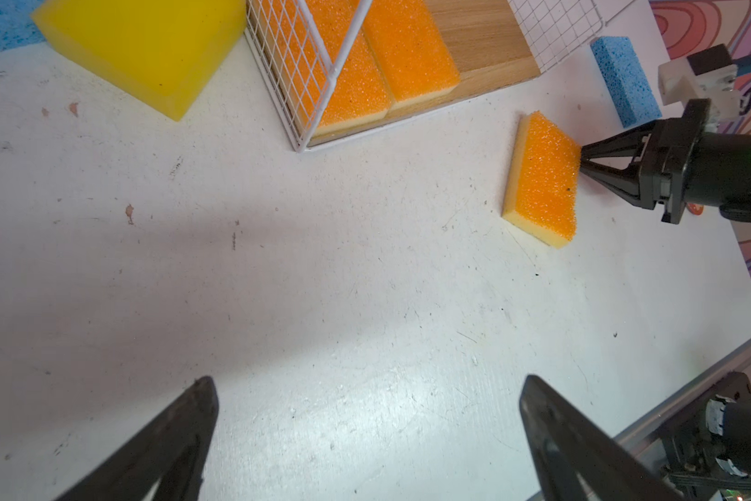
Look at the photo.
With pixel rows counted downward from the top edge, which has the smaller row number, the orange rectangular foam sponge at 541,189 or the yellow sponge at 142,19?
The yellow sponge
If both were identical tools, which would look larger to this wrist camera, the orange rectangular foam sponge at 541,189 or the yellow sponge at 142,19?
The yellow sponge
